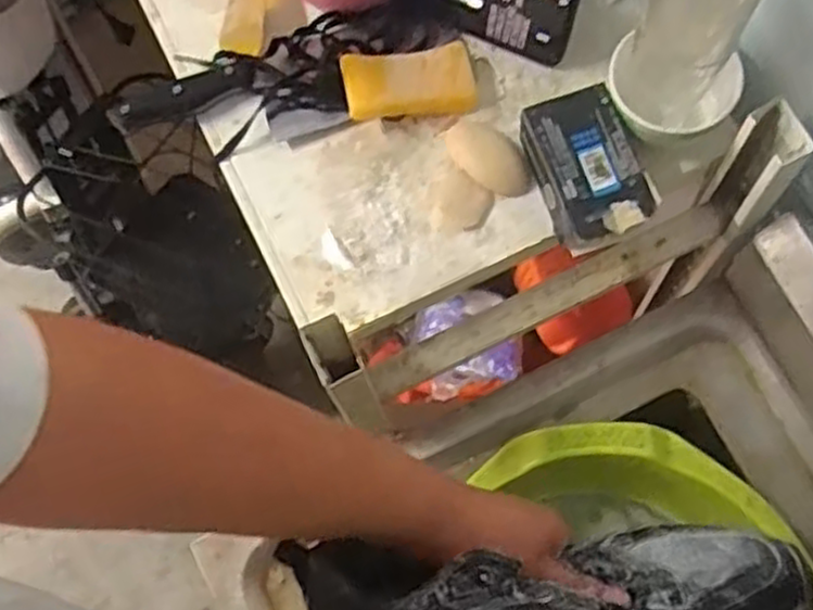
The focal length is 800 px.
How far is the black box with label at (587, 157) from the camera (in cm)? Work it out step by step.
Edges: (553, 98), (610, 241)
True size: about 12.2 cm
Size in the image = sqrt((610 - 553)^2 + (241 - 98)^2) = 154 px
Distance = focal length * true size / size in the image = 800 * 12.2 / 154 = 63.4 cm
